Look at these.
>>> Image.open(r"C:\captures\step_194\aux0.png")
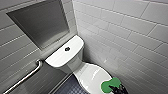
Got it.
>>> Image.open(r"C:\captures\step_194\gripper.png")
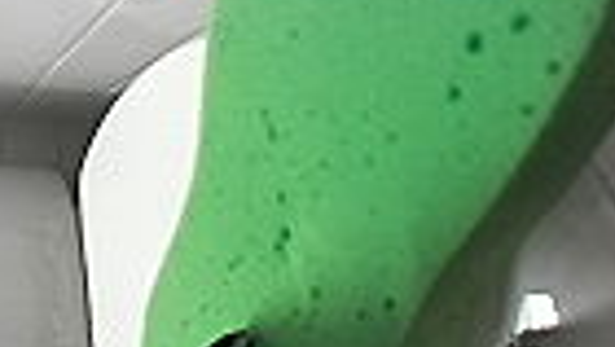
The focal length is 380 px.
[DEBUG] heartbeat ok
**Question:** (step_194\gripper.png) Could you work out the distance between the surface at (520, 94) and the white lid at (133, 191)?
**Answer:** Approx. 32.4 cm.

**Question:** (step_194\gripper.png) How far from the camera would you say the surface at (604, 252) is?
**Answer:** Approx. 11.1 cm.

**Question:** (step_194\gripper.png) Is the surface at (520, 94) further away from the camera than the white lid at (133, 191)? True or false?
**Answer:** False.

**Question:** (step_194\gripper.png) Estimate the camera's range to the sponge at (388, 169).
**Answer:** Approx. 8.7 cm.

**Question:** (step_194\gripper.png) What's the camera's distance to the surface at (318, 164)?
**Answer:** Approx. 10.2 cm.

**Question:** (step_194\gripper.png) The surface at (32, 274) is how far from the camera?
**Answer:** Approx. 44.3 cm.

